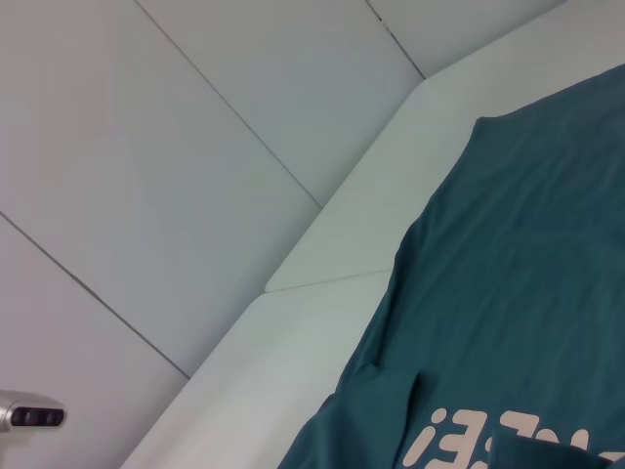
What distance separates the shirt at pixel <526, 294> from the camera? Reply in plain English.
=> Somewhere near 47.6 cm.
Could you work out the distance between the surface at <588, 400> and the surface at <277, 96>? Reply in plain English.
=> Roughly 82.8 cm in a straight line.
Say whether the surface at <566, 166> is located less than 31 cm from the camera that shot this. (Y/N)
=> N
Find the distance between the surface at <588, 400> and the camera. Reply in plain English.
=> Its depth is about 36.0 cm.
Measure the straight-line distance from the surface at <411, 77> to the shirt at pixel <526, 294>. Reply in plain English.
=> About 85.1 cm, straight-line.
